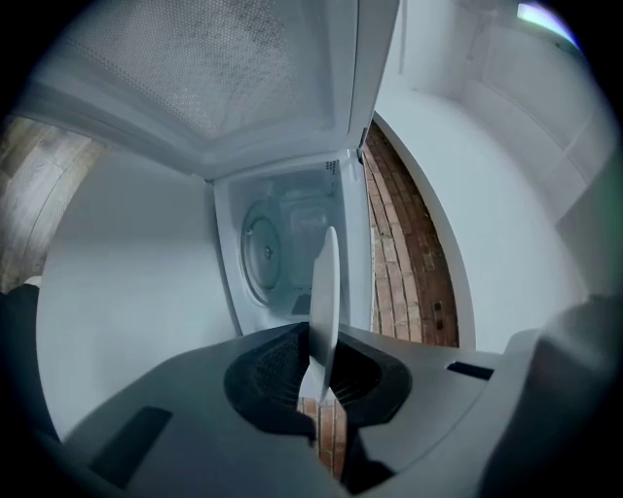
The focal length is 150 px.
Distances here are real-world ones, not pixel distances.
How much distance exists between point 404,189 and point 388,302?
1.955ft

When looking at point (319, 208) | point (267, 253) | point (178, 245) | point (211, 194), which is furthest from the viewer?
point (319, 208)

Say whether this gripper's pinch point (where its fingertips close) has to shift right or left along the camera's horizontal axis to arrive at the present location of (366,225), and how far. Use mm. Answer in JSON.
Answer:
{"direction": "right", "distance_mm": 68}

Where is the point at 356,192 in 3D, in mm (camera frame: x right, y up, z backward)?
(62, 78, -186)

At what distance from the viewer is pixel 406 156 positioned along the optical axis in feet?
2.14

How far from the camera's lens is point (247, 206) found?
259mm

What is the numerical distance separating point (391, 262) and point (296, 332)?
1.926 ft

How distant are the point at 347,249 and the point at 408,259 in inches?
19.98

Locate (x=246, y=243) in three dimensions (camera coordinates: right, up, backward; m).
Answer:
(-0.117, 0.011, -0.256)

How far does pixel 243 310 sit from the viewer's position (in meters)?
0.24

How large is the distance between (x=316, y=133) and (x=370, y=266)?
7.06 inches

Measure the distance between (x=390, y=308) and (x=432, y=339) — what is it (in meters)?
0.22

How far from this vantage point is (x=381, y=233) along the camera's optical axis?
2.017 feet

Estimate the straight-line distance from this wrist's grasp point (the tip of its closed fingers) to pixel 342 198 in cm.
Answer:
15.3

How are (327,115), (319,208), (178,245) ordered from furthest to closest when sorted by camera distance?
(319,208) > (178,245) > (327,115)

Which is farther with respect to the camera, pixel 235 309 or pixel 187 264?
pixel 235 309

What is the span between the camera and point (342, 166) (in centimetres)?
18.1

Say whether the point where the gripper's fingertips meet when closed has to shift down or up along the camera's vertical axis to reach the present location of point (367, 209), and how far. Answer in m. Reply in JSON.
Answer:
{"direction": "up", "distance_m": 0.108}

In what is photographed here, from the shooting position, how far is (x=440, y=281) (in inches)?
19.33

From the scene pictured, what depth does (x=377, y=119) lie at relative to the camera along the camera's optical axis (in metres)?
0.86

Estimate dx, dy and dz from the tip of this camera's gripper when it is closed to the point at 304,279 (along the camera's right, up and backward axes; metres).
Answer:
(-0.030, -0.048, -0.379)

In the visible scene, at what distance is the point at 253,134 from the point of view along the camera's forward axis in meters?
0.12

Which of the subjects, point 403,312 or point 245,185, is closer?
point 245,185

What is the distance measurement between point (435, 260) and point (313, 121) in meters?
0.70

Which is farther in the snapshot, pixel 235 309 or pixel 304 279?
pixel 304 279

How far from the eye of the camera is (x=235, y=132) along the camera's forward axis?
0.12 metres

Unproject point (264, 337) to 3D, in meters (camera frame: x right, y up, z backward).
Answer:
(-0.026, -0.050, -0.073)
